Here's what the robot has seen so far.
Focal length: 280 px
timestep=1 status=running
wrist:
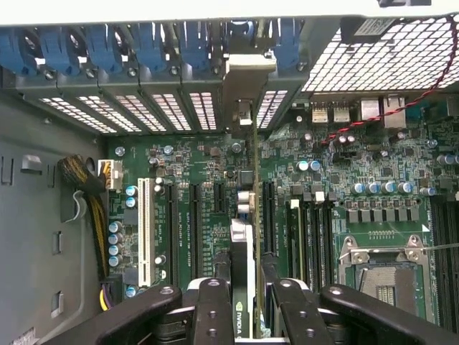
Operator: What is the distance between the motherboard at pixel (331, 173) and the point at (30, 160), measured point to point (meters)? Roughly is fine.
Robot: About 0.22 meters, straight-line.
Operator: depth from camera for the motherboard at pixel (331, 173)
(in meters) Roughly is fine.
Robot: Depth: 0.24 meters.
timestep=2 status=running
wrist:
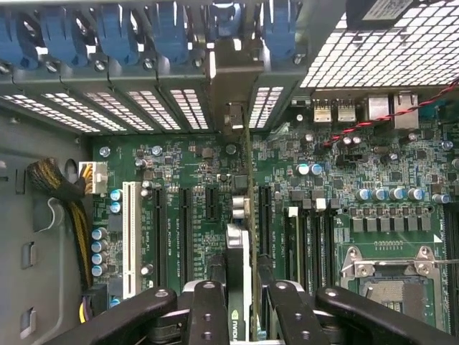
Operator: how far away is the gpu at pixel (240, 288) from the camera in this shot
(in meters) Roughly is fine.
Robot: Around 0.13 meters.
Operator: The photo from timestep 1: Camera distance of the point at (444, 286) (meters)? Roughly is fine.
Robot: It's roughly 0.23 meters from the lens.
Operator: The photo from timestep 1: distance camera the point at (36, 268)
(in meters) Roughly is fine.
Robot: 0.16 meters from the camera.
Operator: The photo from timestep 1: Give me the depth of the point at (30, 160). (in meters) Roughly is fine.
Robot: About 0.16 meters from the camera.
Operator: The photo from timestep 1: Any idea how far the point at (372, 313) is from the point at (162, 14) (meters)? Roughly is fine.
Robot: About 0.12 meters apart.
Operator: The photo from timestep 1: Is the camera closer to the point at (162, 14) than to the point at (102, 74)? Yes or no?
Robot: Yes.
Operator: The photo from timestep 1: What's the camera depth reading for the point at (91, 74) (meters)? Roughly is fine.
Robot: The point at (91, 74) sits about 0.14 meters away.
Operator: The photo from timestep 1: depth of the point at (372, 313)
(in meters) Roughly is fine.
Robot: Roughly 0.09 meters from the viewpoint.
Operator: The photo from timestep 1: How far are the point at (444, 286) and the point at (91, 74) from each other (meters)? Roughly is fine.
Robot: Roughly 0.30 meters.
